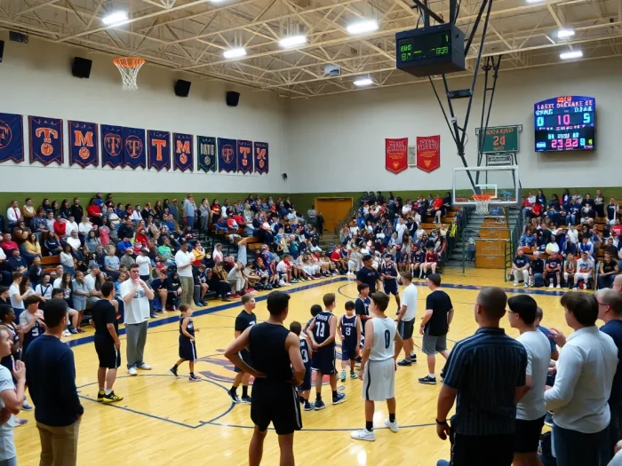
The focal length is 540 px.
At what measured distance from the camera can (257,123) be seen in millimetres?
27389

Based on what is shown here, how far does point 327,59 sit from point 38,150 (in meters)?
11.6

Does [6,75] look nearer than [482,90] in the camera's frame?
Yes

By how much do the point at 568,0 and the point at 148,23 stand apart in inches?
537

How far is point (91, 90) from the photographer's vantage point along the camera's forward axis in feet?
63.9

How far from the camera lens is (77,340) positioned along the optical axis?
1173 cm

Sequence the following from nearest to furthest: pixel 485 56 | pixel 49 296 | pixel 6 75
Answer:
pixel 49 296
pixel 6 75
pixel 485 56

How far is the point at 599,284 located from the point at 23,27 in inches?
748

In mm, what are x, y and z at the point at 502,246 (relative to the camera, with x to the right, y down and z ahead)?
(7803, 543, 22330)

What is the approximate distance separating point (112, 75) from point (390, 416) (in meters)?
18.0

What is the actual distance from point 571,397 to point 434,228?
1958cm

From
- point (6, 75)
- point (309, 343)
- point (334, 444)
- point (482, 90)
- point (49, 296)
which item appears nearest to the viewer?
point (334, 444)

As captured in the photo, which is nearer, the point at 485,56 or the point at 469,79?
the point at 485,56

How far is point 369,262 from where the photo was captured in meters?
10.5

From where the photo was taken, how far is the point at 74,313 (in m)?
10.7

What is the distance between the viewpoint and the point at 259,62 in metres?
25.0

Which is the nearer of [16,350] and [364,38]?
[16,350]

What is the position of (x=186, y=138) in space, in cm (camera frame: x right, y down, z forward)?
(-536, -408, 2323)

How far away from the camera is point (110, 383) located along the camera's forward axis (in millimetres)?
7715

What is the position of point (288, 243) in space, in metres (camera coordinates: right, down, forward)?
(-0.93, 0.44, 22.33)

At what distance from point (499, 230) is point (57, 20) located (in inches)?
717

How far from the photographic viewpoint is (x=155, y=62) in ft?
70.3

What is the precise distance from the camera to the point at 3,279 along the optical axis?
13391 mm
